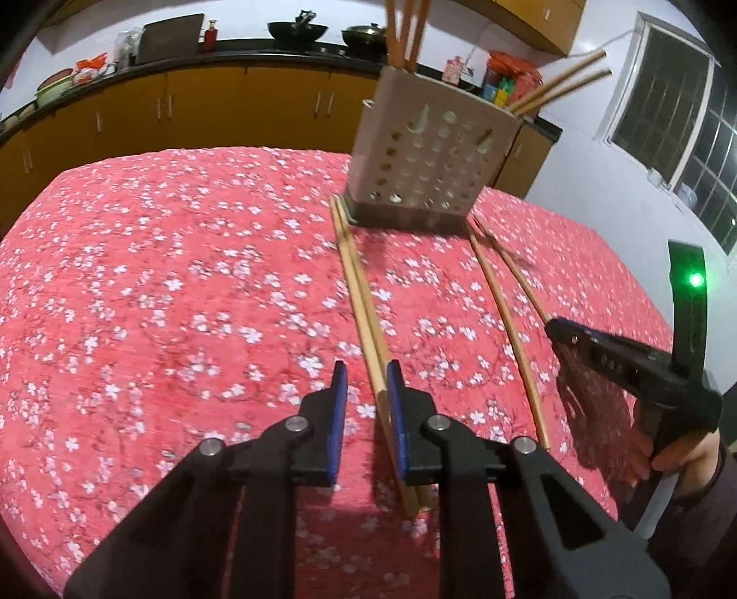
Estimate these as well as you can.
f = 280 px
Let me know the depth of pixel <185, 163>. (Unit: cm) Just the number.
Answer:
26.7
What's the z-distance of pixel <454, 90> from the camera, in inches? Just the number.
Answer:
6.3
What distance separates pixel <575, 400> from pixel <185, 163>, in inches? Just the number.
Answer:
18.8
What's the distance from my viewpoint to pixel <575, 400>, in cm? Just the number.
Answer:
17.7
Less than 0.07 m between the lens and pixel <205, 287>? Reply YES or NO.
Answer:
NO
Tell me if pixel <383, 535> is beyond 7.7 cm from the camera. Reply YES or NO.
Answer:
YES
